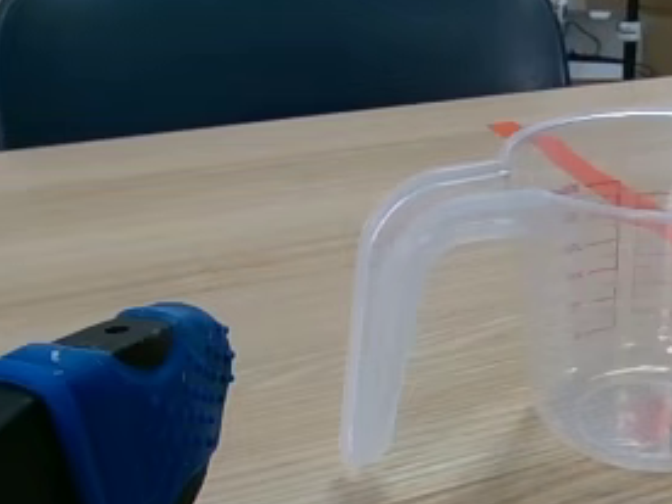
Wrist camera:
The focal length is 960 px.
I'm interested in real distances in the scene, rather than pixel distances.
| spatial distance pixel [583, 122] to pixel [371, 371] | 10 cm. |
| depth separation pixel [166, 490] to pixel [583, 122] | 17 cm. |
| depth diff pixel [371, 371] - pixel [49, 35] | -45 cm. |
